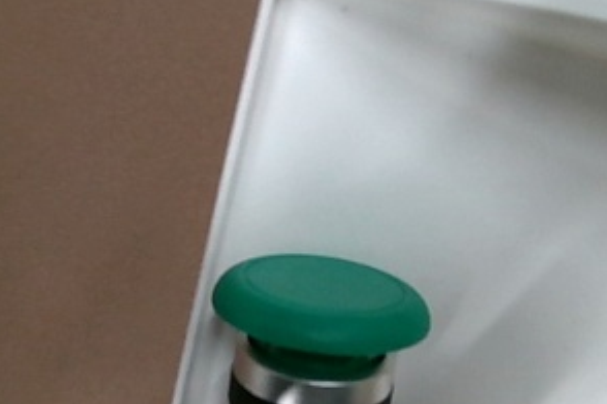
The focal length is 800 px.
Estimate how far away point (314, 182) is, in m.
0.151
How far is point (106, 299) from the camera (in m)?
0.249
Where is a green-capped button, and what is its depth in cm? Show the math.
Pixel: (321, 304)
Edges: (213, 302), (427, 311)
Apparent size = sqrt((427 - 213)^2 + (311 - 302)^2) = 214 px
Physical size ≈ 3.6 cm
Depth = focal length * physical size / apparent size = 800 * 3.6 / 214 = 13.5 cm
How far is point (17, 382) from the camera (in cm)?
25.3
